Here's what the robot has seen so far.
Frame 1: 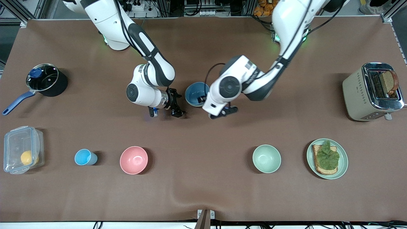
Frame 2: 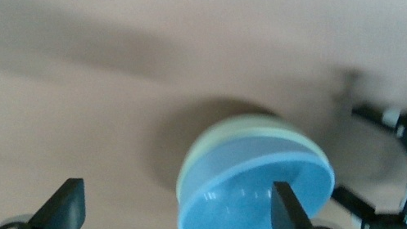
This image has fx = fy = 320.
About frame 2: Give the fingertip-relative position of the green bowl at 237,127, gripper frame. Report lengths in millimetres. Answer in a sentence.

To bring the fingertips to the green bowl at 237,127, the gripper must move 42 mm to the right, 13 mm up and 98 mm forward.

